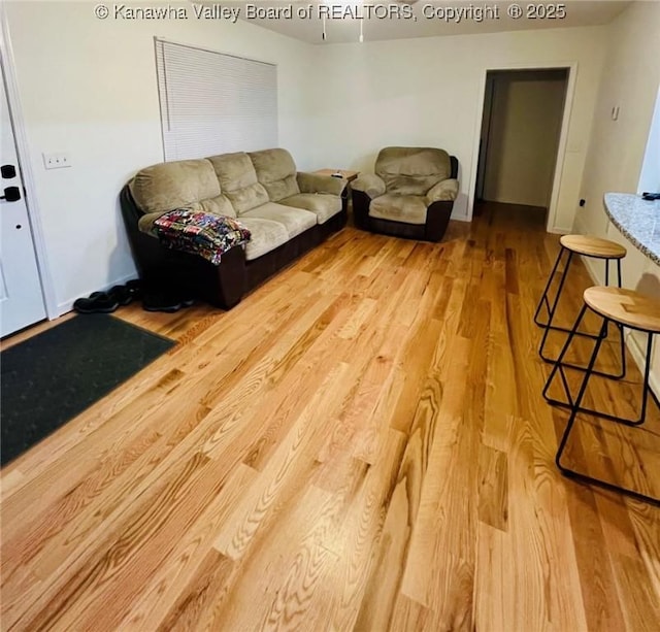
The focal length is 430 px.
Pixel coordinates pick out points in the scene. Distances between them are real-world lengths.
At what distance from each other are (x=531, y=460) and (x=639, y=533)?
431 millimetres

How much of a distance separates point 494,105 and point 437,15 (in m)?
2.87

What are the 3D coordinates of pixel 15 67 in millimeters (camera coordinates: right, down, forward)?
(-1836, -1453, 2518)

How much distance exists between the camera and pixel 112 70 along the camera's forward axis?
3.09 m

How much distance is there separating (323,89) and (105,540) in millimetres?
5823

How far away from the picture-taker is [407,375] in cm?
247

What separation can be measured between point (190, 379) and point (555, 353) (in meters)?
2.19

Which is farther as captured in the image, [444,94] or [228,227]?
[444,94]

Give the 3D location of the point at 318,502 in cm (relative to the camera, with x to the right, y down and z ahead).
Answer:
(-5, 73, 168)

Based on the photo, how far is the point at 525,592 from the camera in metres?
1.37

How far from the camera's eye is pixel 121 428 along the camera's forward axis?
2.05m

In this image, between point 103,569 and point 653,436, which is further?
point 653,436

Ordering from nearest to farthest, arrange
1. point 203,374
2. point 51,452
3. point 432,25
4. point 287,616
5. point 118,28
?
point 287,616 < point 51,452 < point 203,374 < point 118,28 < point 432,25

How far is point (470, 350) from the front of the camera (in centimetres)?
271

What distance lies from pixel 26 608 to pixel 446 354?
2234mm

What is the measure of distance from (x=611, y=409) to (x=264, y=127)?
4.45m

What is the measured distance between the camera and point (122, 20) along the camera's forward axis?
3.08 m

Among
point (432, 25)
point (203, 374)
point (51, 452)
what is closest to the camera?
point (51, 452)

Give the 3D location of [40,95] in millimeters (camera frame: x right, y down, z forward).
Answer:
(-1792, -1367, 2668)

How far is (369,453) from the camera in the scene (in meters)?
1.92

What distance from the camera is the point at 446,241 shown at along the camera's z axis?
16.0 ft

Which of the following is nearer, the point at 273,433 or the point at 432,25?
the point at 273,433

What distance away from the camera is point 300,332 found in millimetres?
2924
